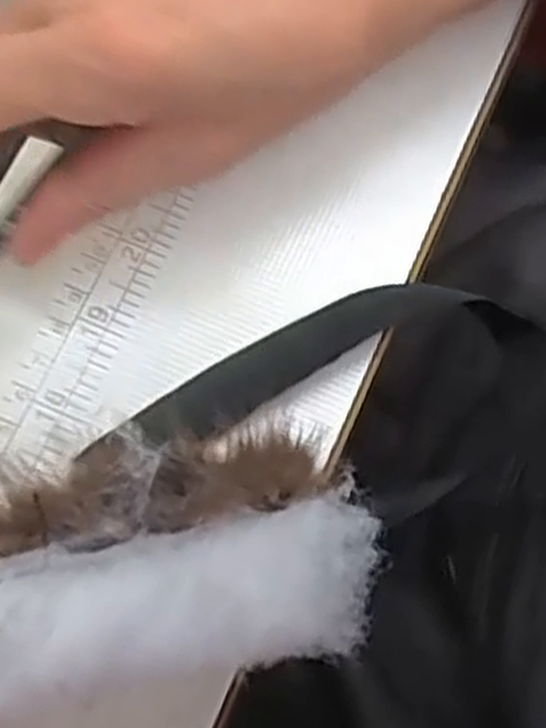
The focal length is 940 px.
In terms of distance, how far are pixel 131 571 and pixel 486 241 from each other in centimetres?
27.7

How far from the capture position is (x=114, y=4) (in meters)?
0.197

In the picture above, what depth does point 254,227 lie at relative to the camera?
0.274 metres

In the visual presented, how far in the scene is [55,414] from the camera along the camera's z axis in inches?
10.48

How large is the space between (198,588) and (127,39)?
11.4 centimetres

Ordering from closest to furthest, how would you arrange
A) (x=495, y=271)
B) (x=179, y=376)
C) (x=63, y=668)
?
(x=63, y=668), (x=179, y=376), (x=495, y=271)

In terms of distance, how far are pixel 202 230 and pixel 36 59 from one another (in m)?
0.084

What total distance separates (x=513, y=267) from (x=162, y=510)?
0.271 m

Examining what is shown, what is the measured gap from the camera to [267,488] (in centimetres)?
20.5

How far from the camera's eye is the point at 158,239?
27.3 cm

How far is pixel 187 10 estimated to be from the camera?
0.202 meters

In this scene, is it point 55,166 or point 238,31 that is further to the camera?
point 55,166

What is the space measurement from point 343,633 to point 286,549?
0.025m

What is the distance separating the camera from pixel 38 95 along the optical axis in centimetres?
20.2

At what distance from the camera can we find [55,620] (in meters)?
0.193

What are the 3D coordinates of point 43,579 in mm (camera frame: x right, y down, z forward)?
(-44, 42, 196)

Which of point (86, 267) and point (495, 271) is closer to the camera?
point (86, 267)

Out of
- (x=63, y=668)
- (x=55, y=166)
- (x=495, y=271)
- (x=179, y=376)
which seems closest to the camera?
(x=63, y=668)

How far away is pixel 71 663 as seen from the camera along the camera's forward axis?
190 millimetres

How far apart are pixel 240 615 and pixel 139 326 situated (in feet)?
0.325

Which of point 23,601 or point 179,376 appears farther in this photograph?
point 179,376

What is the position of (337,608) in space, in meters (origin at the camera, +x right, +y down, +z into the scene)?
(0.014, 0.052, 0.207)

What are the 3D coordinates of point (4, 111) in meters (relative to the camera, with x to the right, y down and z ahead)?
(-0.057, -0.054, 0.205)
